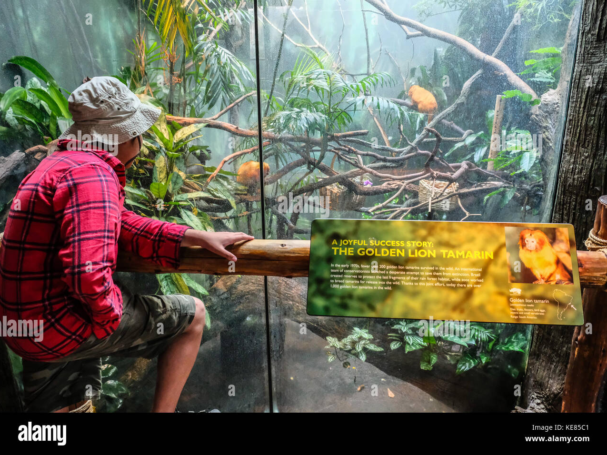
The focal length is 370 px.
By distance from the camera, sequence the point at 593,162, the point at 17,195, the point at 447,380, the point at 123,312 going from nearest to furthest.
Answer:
1. the point at 17,195
2. the point at 123,312
3. the point at 593,162
4. the point at 447,380

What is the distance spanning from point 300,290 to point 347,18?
5.18 ft

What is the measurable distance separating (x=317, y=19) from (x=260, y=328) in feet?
6.00

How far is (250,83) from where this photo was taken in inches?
82.7

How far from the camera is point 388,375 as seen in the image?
7.66 feet

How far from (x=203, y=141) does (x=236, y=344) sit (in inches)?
49.6

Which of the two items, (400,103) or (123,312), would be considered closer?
(123,312)

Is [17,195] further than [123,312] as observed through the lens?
No

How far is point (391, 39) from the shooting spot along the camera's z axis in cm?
205

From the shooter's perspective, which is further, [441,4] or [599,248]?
[441,4]

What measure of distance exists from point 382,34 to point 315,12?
38 centimetres

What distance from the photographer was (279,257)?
1443 millimetres

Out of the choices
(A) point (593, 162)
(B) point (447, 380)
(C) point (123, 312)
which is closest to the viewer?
(C) point (123, 312)

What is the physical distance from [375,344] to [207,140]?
1600 millimetres

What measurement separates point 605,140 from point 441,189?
32.9 inches

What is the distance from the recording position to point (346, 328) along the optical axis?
7.57ft

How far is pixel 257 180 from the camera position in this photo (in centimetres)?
218

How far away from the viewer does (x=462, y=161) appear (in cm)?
213

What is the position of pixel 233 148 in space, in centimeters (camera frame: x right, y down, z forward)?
(-40, -46, 216)

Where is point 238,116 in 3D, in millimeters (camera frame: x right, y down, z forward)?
(-372, -640, 2143)

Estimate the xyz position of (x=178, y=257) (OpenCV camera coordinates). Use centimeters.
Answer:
(-48, 11, 144)

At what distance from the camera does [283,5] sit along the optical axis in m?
2.03

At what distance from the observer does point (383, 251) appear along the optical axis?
136 centimetres
